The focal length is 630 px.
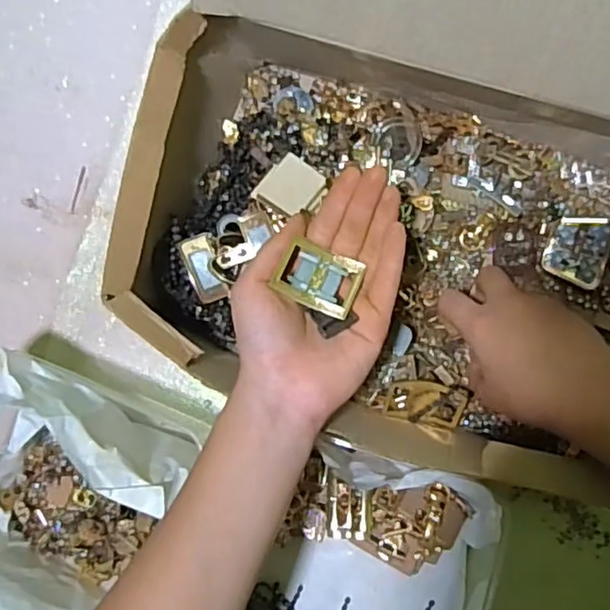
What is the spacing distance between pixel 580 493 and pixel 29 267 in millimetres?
425

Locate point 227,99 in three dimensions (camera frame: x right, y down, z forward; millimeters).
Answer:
(-54, -147, 471)

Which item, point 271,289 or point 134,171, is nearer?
point 271,289

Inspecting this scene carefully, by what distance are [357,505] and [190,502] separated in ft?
0.446

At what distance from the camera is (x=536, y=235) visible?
16.46 inches

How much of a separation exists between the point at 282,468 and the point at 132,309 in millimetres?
135

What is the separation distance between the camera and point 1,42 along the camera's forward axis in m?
0.528

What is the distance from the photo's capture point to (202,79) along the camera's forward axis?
0.435 meters

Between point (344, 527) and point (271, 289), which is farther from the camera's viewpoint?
point (344, 527)

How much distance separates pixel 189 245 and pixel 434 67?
0.185 metres

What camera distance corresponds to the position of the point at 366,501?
403 mm

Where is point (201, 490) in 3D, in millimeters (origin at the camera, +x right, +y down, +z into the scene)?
(-50, 93, 313)

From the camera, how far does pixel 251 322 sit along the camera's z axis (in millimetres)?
335

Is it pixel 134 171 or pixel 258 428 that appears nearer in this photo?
pixel 258 428

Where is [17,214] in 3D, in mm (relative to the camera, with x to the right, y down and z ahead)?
(-222, -69, 515)

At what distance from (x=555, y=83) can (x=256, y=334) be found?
0.206 m

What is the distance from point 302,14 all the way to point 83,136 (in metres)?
0.228

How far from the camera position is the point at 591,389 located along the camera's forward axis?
306 millimetres

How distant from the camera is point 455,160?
1.408ft

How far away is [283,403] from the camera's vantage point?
12.80 inches

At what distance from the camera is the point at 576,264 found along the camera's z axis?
41.2cm
